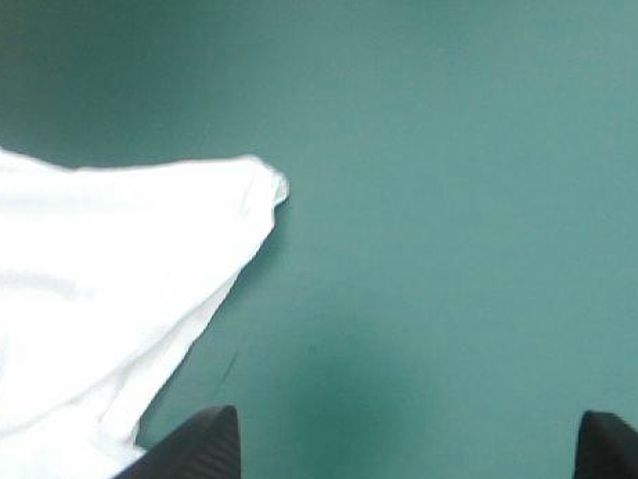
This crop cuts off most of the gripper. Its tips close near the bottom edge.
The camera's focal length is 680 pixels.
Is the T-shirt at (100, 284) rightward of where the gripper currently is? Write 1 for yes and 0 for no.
0
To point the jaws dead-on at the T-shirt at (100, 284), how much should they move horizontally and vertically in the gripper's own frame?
14.1 centimetres left, 4.1 centimetres down
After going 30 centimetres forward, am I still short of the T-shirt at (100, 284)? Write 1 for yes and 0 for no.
0
